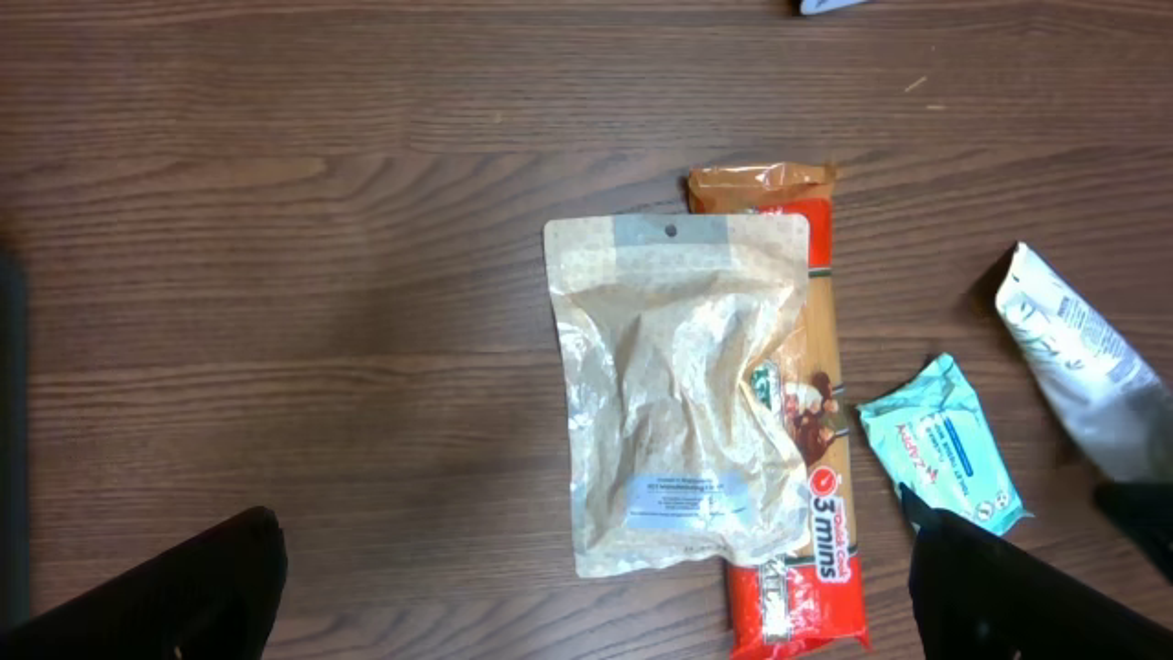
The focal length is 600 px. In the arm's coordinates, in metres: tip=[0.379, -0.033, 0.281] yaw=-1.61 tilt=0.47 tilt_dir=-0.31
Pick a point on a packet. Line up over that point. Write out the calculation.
Packet: at (926, 428)
Where the gripper would land: (527, 380)
Gap right in the picture ≈ 0.263 m
Gap up in the picture ≈ -0.031 m
Picture right, in the arm's axes = (cos(yaw), sin(yaw)) = (cos(-1.61), sin(-1.61)) = (-0.039, -0.999)
Picture up, in the arm's axes = (-sin(yaw), cos(yaw)) = (0.999, -0.039)
Move = gap right × picture right + gap up × picture up = 0.263 × (-0.039, -0.999) + (-0.031) × (0.999, -0.039) = (-0.041, -0.262) m
New position = tip + move = (0.379, -0.033) + (-0.041, -0.262) = (0.338, -0.295) m
Distance to move = √((-0.041)² + (-0.262)²) = 0.265 m
Lined up before moving (within 0.02 m)? 0.265 ≥ 0.02, so no
